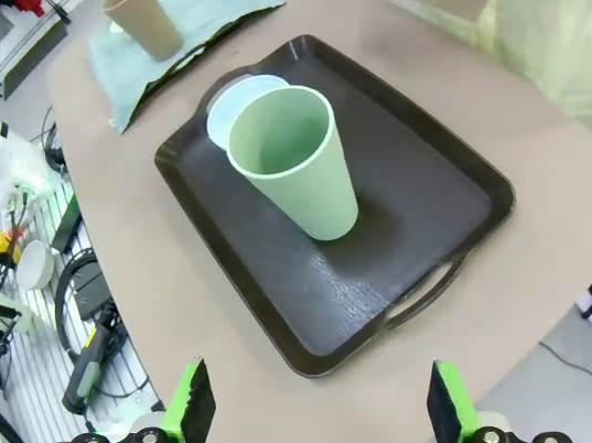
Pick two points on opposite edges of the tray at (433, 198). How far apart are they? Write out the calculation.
Actual size ~ 28.7 cm
Edges: (220, 263), (433, 118)
Size in pixels = sqrt((433 - 220)**2 + (263 - 118)**2) = 258 px
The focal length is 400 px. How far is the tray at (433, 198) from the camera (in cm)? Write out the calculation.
Depth = focal length * actual size / size in pixels = 400 * 28.7 / 258 = 44.5 cm
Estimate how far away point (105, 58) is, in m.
0.677
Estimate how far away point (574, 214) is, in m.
0.361
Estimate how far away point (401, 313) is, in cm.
35.4
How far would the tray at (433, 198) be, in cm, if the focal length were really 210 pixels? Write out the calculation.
Depth = focal length * actual size / size in pixels = 210 * 28.7 / 258 = 23.4 cm
